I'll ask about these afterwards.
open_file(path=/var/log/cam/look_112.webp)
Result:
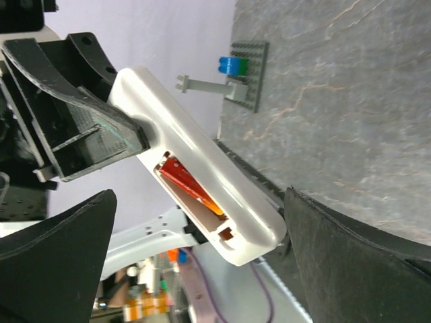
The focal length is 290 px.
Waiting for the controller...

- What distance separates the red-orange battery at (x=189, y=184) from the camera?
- 16.0 cm
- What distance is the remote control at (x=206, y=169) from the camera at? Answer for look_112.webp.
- 15.4 cm
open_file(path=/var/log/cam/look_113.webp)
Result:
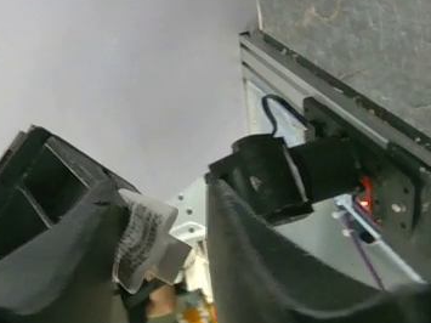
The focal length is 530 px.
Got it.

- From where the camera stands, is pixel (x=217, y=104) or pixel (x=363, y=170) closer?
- Pixel (x=363, y=170)
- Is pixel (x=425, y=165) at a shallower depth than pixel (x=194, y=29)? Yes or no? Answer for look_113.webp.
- Yes
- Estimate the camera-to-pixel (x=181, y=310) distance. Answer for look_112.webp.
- 94.7 cm
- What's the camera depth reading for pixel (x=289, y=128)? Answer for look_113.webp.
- 69.4 cm
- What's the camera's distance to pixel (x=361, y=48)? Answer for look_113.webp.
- 49.6 cm
